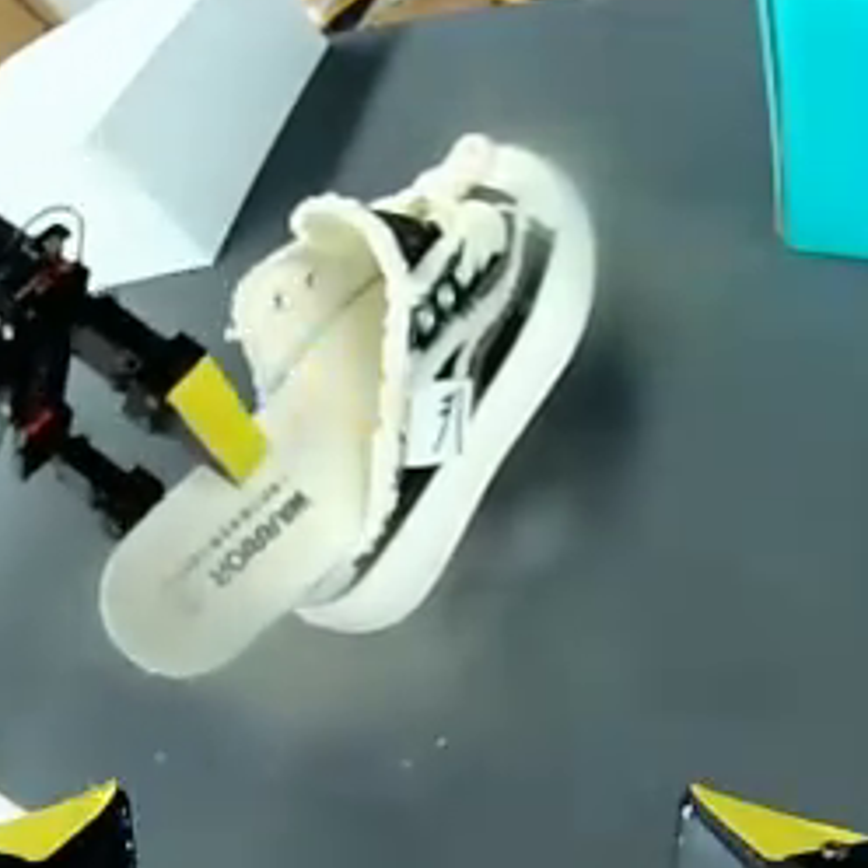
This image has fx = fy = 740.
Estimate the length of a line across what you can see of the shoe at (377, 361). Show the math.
Actual span ≈ 13.9 cm
Edge pixels: (242, 280), (512, 442)
Apparent span = √((512 − 242)² + (442 − 280)²) = 315 px
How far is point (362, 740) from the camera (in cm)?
31.0
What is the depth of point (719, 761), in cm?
25.0
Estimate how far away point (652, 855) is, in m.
0.246
